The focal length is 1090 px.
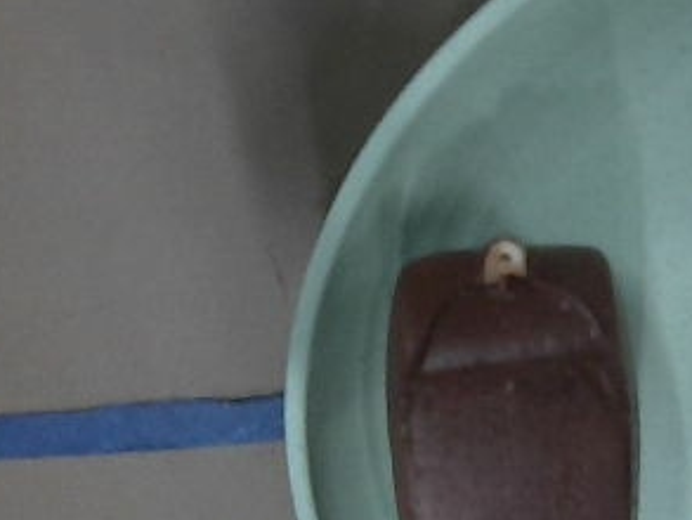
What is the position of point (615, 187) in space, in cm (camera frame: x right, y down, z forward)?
(4.3, -1.1, 17.2)

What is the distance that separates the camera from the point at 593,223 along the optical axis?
0.577 ft

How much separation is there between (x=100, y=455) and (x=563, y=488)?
0.106m

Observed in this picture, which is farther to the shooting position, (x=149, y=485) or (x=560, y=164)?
(x=149, y=485)

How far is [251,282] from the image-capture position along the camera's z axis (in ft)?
0.653

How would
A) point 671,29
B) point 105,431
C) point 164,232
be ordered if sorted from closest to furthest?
point 671,29
point 164,232
point 105,431

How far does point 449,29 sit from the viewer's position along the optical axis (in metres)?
0.170

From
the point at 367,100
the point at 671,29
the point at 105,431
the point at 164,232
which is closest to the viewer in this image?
the point at 671,29

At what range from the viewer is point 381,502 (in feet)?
0.638

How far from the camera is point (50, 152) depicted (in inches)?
7.73

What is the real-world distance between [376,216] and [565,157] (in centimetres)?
3.2

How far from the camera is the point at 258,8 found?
0.175 m

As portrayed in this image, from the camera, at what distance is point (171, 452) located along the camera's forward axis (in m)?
0.221

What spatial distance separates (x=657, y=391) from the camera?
0.188 m

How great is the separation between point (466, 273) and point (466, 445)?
24 millimetres

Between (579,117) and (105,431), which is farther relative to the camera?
(105,431)

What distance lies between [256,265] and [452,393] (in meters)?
0.060

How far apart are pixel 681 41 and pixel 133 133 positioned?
9.3cm

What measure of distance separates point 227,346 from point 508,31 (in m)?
0.088

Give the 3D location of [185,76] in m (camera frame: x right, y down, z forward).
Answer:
(-0.026, -0.030, 0.184)

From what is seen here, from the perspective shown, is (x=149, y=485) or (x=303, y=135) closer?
(x=303, y=135)

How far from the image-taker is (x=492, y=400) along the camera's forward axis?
0.148 m

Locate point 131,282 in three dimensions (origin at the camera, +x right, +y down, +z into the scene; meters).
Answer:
(-0.038, 0.004, 0.205)
